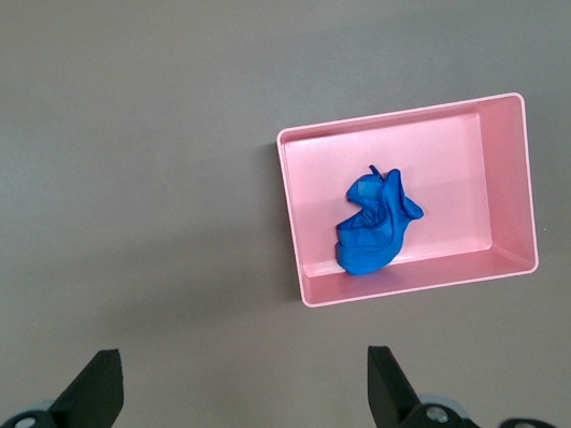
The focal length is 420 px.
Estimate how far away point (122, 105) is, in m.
0.625
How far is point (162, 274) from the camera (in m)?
0.656
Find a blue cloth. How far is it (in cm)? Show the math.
Pixel: (371, 237)
Endpoints: (343, 267), (400, 179)
Apparent span = √((400 − 343)² + (267 − 179)²) = 105 px
Actual span ≈ 15.7 cm
Depth = focal length × actual span ÷ apparent span = 420 × 15.7 ÷ 105 = 62.8 cm
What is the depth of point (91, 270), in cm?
65.7
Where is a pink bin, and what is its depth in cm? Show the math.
Pixel: (459, 154)
Endpoints: (290, 219), (529, 181)
Apparent span = √((529 − 290)² + (219 − 181)²) = 242 px
Actual span ≈ 33.0 cm
Depth = focal length × actual span ÷ apparent span = 420 × 33.0 ÷ 242 = 57.3 cm
